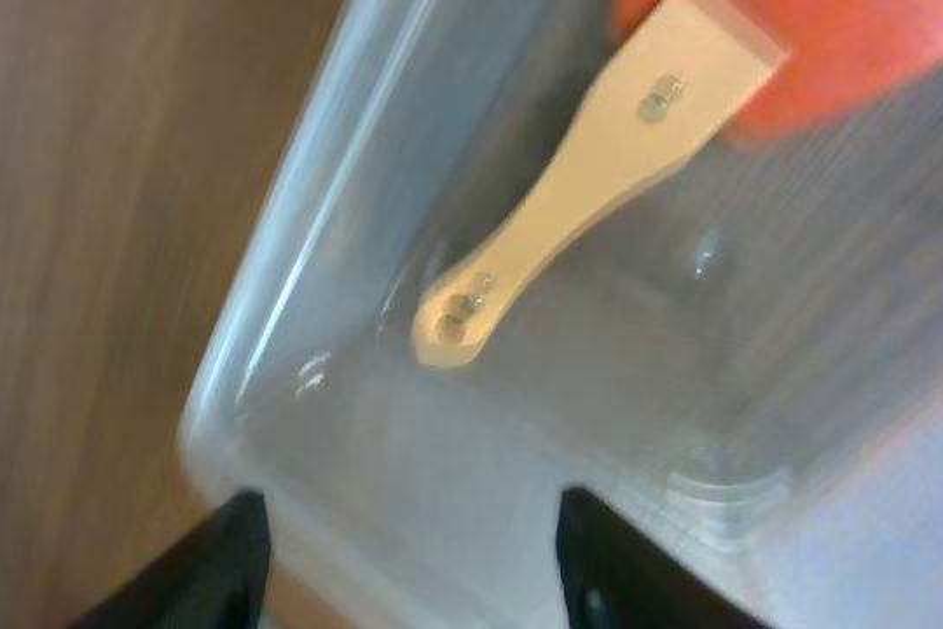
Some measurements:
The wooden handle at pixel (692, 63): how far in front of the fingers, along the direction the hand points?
95 mm
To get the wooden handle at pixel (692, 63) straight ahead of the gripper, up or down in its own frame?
up
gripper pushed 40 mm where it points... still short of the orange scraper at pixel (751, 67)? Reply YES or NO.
YES
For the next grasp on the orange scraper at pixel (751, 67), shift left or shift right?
right
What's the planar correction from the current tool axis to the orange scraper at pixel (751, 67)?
right: 89 mm, up: 66 mm
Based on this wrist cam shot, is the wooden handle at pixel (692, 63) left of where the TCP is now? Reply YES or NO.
NO
